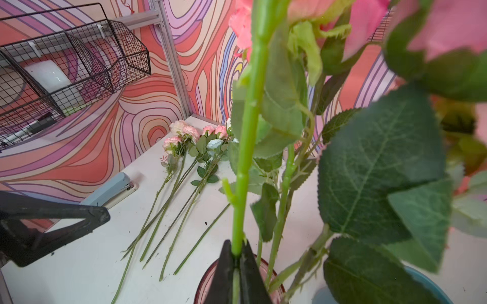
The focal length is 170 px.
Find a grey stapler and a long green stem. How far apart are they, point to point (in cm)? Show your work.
Grey stapler: pixel (119, 187), depth ≈ 50.9 cm
Long green stem: pixel (166, 205), depth ≈ 50.5 cm
Gap across the image ≈ 15.0 cm
Depth gap = 50.9 - 50.5 = 0.4 cm
Distance = √(gap across the image² + depth gap²) = √(15.0² + 0.4²) = 15.0 cm
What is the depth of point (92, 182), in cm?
60.6
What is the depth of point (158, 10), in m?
0.587
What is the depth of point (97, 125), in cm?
56.7
